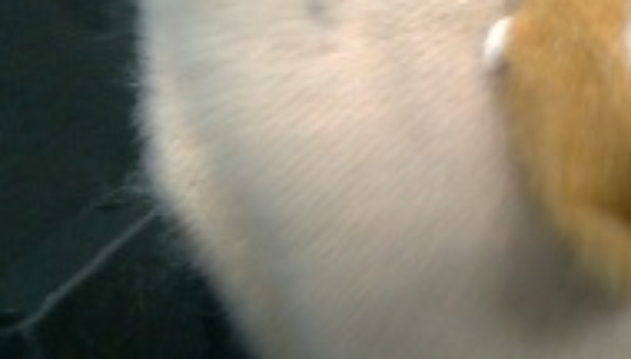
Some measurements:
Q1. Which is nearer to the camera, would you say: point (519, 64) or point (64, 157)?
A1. Point (519, 64)

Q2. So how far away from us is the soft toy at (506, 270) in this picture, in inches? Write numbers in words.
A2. Three inches

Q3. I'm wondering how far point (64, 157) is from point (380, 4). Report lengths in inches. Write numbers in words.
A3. Two inches

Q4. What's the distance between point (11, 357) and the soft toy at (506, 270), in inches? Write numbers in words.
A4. Two inches

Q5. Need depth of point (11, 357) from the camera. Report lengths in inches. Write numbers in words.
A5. Three inches

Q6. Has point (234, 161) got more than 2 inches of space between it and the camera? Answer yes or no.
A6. Yes

